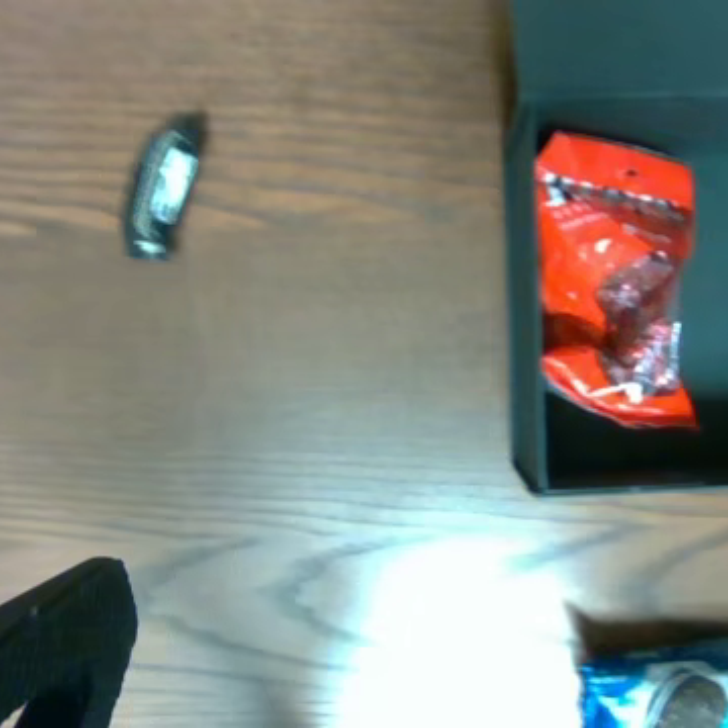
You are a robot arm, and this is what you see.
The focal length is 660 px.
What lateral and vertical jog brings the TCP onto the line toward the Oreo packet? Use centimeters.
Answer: 12.9cm right, 23.1cm down
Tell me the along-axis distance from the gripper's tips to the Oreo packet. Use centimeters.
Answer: Approx. 16.4cm
